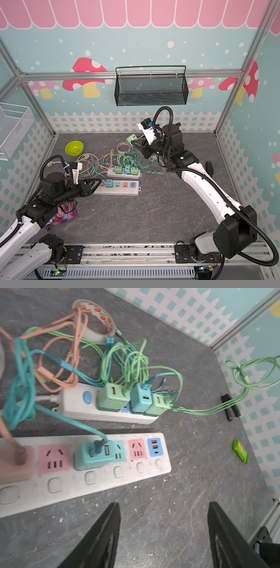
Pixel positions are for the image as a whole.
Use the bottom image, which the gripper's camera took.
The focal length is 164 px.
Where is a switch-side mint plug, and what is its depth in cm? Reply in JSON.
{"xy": [111, 396], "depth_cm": 24.4}
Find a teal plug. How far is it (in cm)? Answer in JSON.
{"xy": [93, 455], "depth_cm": 18.7}
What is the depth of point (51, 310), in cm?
31.6
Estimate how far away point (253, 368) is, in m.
0.755
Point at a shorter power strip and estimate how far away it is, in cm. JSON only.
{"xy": [75, 405], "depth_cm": 25.0}
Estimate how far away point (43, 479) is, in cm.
19.2
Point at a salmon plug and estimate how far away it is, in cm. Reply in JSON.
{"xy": [1, 464], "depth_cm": 14.2}
